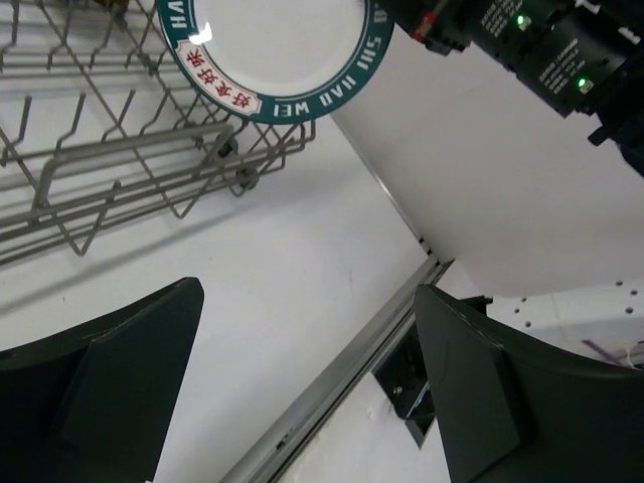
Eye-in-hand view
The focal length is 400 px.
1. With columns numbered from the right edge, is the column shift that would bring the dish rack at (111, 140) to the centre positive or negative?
negative
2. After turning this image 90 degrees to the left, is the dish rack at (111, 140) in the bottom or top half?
bottom
